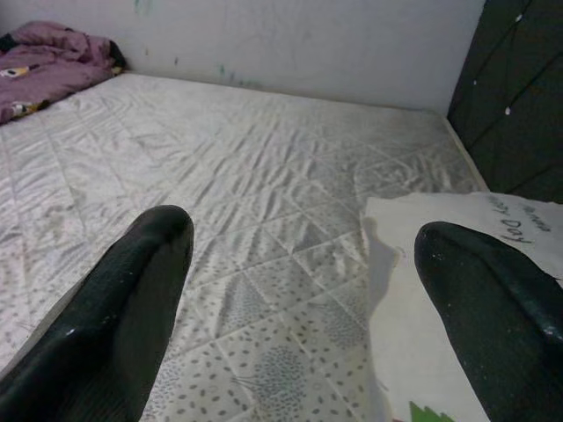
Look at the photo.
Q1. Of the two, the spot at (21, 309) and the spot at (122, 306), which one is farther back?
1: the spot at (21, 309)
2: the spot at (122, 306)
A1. 1

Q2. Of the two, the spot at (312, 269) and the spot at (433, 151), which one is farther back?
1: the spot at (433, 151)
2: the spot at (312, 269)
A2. 1

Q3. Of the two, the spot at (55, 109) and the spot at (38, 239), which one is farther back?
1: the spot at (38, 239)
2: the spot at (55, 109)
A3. 2

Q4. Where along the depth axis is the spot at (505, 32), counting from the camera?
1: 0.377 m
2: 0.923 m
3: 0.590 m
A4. 2

